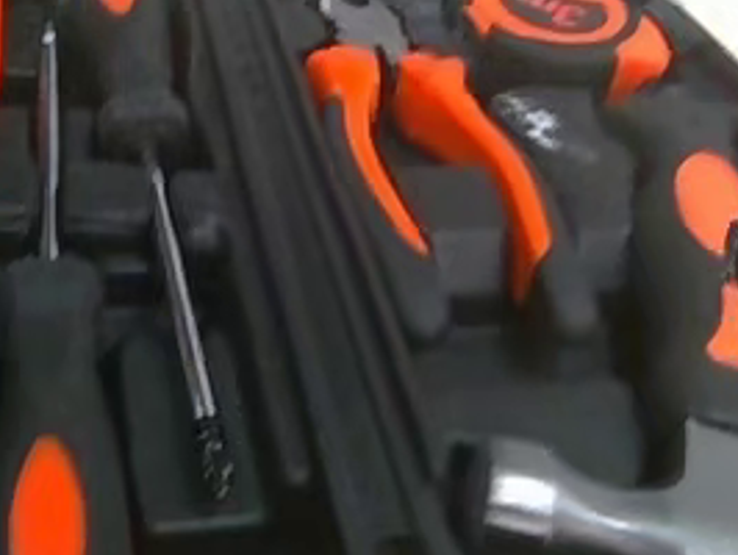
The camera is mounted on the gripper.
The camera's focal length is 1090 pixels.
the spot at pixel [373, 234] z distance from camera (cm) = 22.9
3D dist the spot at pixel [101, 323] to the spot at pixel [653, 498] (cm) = 10.3
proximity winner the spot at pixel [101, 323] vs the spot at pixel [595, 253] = spot at pixel [101, 323]
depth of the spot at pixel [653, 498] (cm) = 19.3
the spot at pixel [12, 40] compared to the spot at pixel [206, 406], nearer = spot at pixel [206, 406]
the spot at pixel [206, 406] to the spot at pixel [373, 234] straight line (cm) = 5.6
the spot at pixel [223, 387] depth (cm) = 20.3
